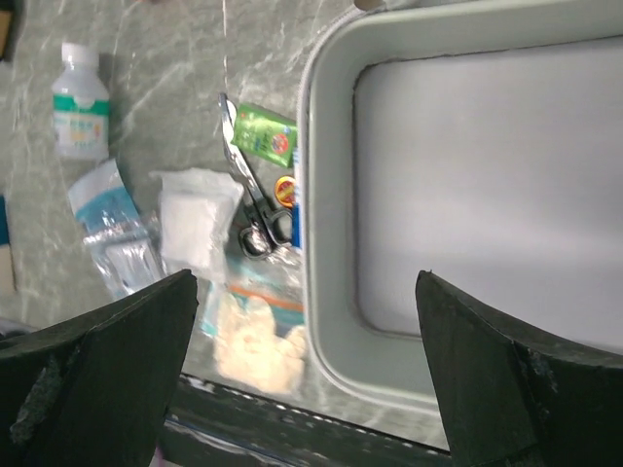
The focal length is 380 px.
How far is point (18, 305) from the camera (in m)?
0.501
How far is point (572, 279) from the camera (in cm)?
25.0
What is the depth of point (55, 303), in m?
0.471
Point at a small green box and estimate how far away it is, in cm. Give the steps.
Location: (265, 133)
Edge pixels: (257, 155), (273, 112)
Apparent size = √((273 − 257)² + (155 − 112)²) = 46 px
Physical size ≈ 3.6 cm
Distance = focal length × physical size ÷ apparent size = 380 × 3.6 ÷ 46 = 29.7 cm
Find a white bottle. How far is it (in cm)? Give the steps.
Location: (81, 94)
Edge pixels: (80, 45), (80, 159)
Apparent size = 159 − 45 = 114 px
Physical size ≈ 10.0 cm
Distance = focal length × physical size ÷ apparent size = 380 × 10.0 ÷ 114 = 33.3 cm
